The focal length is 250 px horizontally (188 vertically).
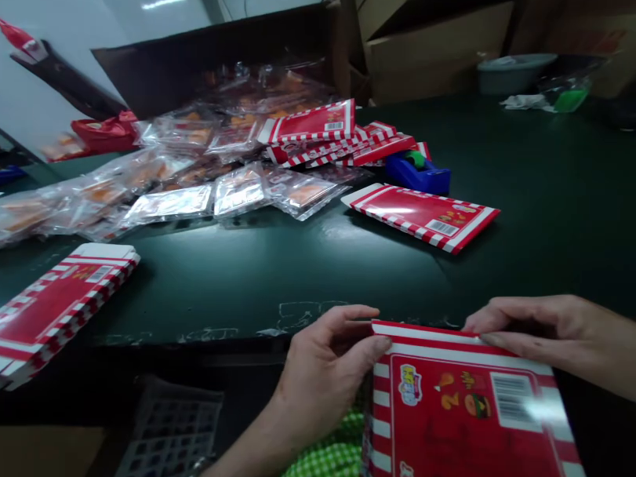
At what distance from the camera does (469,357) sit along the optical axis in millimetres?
218

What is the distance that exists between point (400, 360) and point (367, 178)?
0.473 m

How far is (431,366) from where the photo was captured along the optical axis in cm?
21.5

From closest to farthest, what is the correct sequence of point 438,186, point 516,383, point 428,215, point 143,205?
point 516,383 → point 428,215 → point 438,186 → point 143,205

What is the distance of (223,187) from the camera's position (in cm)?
56.9

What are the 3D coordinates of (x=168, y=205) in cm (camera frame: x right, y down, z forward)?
(-35.5, -10.5, 55.6)

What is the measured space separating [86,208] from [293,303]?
0.637m

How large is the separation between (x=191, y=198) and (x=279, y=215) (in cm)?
23.0

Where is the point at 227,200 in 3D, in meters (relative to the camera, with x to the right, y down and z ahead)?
(-0.207, -0.117, 0.543)

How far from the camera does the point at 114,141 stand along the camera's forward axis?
173.3 cm

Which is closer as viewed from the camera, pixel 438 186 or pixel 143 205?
pixel 438 186

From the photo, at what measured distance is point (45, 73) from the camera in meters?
1.276

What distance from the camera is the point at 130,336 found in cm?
35.2

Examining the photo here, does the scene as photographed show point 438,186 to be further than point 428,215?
Yes

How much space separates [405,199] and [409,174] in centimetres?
9.2

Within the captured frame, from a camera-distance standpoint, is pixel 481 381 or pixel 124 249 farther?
pixel 124 249

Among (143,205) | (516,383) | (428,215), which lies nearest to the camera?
(516,383)

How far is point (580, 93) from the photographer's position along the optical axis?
0.697 meters

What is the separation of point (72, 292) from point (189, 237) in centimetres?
21.5

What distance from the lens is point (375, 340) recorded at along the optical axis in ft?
0.713

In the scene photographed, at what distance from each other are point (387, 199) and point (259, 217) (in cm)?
27.9

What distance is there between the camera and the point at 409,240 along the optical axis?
1.404 feet

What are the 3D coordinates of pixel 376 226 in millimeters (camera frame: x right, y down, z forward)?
(107, -31, 470)
